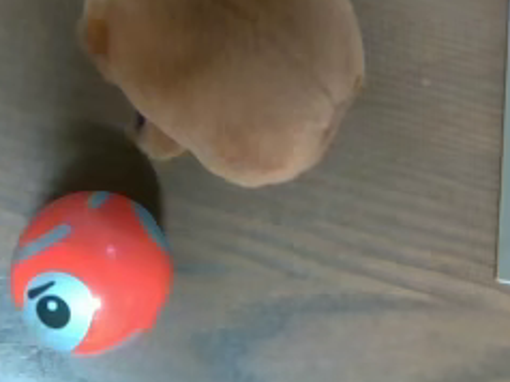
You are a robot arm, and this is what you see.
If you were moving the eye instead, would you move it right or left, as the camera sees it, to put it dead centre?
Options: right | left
right
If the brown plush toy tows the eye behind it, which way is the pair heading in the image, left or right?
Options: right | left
right
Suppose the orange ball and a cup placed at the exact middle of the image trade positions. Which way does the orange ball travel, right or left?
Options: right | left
right
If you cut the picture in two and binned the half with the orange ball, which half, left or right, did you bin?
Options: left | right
left
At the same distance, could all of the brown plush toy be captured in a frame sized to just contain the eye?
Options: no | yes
no
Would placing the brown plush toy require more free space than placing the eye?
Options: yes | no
yes
